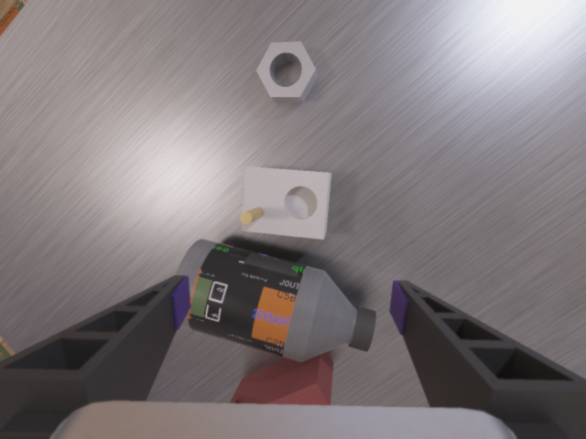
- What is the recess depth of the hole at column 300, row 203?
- 0.9 cm
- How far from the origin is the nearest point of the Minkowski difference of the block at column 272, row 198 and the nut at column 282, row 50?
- 5.2 cm
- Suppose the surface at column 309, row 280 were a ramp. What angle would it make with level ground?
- 64 degrees
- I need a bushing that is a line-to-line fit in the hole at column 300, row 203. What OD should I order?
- 2.4 cm
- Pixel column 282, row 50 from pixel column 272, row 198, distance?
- 10.8 cm
